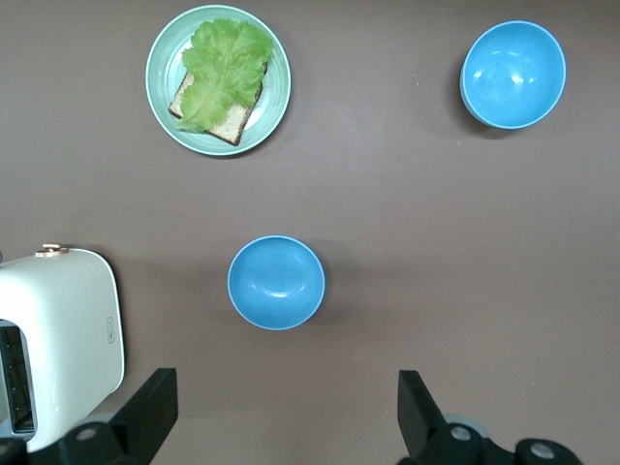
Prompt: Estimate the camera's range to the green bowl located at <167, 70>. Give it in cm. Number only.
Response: 52.0

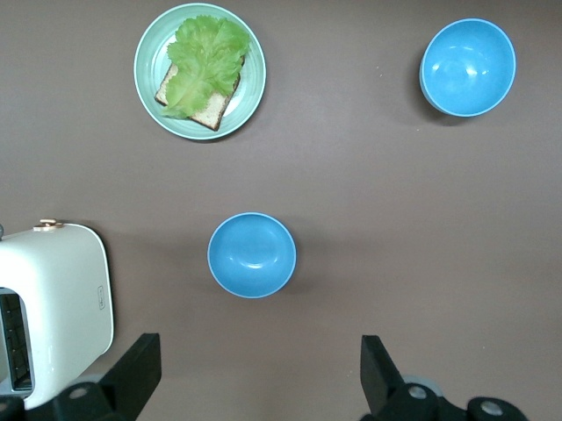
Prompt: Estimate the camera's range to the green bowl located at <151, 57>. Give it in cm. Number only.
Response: 51.6

